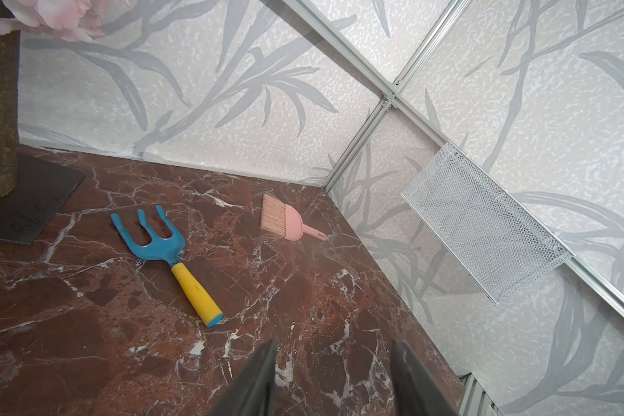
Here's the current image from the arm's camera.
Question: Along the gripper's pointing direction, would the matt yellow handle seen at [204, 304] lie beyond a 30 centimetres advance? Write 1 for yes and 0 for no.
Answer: 0

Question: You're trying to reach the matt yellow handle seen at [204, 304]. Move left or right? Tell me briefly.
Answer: The matt yellow handle seen at [204, 304]? left.

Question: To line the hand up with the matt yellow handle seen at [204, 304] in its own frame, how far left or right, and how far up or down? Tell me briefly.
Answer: Shift 18.4 centimetres to the left and 17.6 centimetres down.

